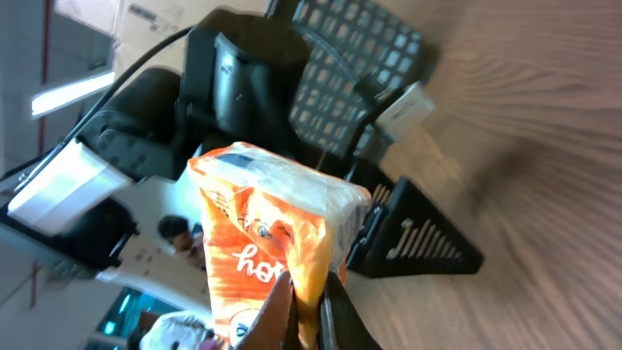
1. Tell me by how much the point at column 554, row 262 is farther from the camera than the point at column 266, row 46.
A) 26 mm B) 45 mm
B
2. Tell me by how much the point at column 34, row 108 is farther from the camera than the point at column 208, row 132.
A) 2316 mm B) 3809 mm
A
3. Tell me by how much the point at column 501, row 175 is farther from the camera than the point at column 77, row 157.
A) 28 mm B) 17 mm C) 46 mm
C
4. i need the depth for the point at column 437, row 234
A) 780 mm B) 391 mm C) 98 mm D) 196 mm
D
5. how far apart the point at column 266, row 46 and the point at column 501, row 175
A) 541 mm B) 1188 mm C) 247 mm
C
